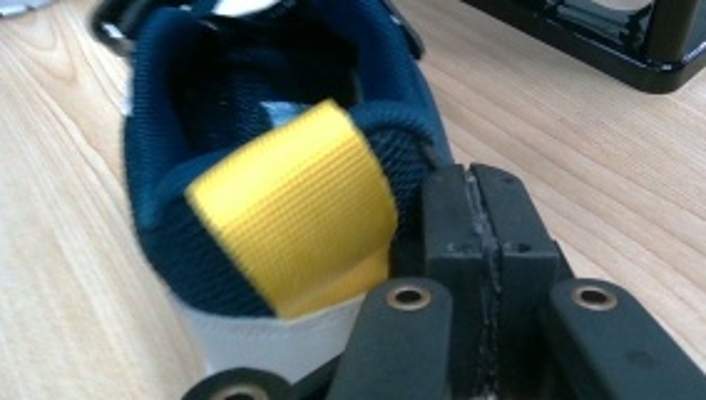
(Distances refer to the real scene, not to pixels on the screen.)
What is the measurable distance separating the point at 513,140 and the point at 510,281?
152 mm

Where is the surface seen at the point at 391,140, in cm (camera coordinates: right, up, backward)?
(0.8, 1.2, -10.5)

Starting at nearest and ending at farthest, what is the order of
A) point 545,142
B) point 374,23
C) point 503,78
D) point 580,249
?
point 374,23 → point 580,249 → point 545,142 → point 503,78

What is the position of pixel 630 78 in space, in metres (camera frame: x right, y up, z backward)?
(0.122, 0.053, -0.222)

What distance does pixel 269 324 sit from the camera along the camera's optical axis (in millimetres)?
113

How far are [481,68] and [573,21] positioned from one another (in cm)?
4.9

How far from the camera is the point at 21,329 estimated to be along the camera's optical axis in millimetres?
199

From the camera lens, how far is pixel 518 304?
0.075 m

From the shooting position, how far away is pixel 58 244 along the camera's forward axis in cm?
22.2

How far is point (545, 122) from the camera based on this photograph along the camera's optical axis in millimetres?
219

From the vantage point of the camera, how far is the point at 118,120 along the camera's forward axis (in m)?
0.266

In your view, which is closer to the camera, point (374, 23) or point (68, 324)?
point (374, 23)

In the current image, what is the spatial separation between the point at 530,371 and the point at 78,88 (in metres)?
0.279

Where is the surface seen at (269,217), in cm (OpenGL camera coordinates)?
(-1.4, -0.3, -9.3)

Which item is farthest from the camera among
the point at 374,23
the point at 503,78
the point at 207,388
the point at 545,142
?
the point at 503,78

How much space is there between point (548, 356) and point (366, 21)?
0.104 meters

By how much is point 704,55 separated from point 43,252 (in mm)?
282

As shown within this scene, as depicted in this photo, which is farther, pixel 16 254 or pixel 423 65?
pixel 423 65

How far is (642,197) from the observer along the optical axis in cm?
18.6

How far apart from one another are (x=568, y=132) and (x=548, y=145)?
0.011 m

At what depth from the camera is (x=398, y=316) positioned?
0.220ft

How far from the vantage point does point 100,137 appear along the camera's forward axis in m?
0.260

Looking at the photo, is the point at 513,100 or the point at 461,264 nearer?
the point at 461,264
